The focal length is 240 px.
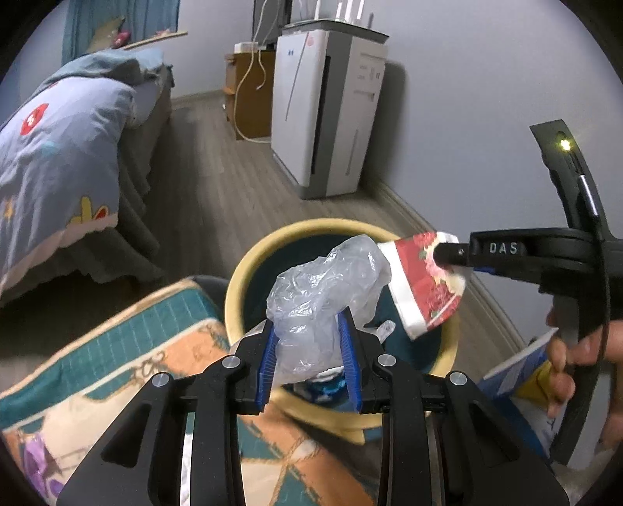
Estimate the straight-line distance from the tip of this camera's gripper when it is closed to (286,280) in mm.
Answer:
26

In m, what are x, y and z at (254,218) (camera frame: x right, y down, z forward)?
(-0.178, -0.119, 0.719)

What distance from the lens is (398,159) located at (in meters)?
0.71

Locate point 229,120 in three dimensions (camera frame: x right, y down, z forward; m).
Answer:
(-0.529, -0.875, 1.296)

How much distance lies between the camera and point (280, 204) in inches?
30.92

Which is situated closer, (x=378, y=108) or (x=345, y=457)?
(x=345, y=457)

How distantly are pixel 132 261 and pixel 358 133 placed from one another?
727 mm

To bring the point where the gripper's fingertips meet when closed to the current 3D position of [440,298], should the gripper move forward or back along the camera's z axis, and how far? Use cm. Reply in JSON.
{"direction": "forward", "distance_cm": 5.1}

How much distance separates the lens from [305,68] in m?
0.52

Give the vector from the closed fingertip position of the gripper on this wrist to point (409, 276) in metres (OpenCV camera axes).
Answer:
(0.086, -0.018, 0.069)

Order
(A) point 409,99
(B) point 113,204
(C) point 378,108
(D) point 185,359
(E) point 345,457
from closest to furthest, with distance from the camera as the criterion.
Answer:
(D) point 185,359 < (B) point 113,204 < (E) point 345,457 < (A) point 409,99 < (C) point 378,108

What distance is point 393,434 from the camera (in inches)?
1.72

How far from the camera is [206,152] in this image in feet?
3.37

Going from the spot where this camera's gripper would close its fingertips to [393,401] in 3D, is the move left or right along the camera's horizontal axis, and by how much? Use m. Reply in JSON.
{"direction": "right", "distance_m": 0.023}

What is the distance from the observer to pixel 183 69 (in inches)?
67.92

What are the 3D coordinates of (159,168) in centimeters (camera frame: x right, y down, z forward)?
(-71.8, -41.8, 90.7)

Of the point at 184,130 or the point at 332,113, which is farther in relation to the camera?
the point at 184,130

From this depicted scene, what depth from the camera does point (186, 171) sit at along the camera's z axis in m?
0.89

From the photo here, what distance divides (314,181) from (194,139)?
35.45 inches

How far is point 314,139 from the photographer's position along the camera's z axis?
65.8 cm

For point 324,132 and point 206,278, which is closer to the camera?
point 206,278

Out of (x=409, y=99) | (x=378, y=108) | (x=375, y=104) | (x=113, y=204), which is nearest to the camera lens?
(x=113, y=204)

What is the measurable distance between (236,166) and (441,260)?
0.96m

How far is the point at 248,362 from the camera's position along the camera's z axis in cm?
7.6

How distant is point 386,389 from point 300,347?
2.36 inches

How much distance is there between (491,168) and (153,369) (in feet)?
2.37

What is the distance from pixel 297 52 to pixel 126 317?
779 mm
